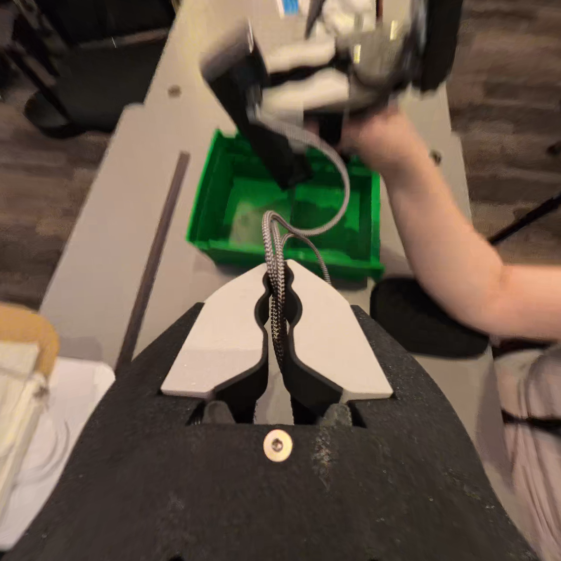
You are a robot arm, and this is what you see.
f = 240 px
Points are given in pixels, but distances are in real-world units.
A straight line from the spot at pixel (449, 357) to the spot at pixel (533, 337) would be 10.3 centimetres long.
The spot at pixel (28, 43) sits 84.8 centimetres from the camera.
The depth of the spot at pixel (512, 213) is 125.9 centimetres.
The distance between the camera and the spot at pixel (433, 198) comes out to 27.5 centimetres.
